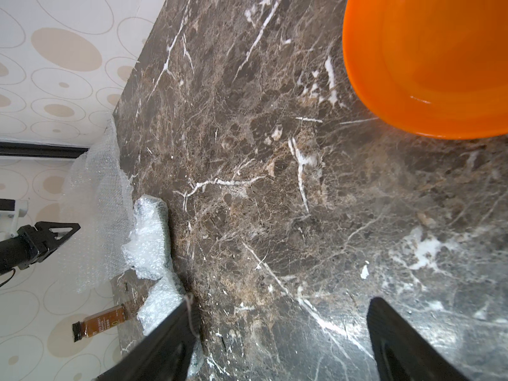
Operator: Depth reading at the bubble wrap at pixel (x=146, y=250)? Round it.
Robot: Depth: 38 cm.
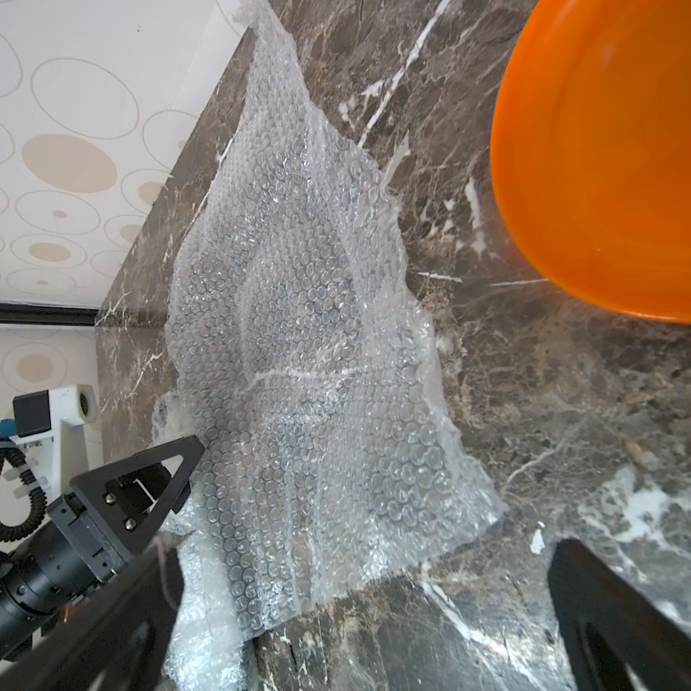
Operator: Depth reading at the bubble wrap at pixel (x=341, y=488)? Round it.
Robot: Depth: 28 cm.
